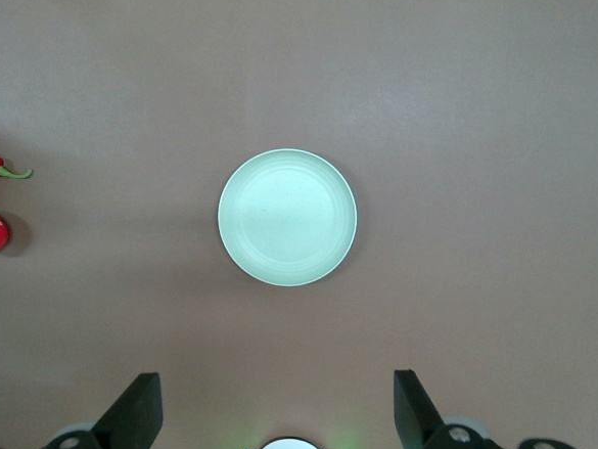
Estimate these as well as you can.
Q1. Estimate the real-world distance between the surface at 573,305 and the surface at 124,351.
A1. 804 mm

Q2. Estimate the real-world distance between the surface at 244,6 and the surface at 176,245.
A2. 399 mm

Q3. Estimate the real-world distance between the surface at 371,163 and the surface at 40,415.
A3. 796 mm

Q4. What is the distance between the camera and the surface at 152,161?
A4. 660 mm

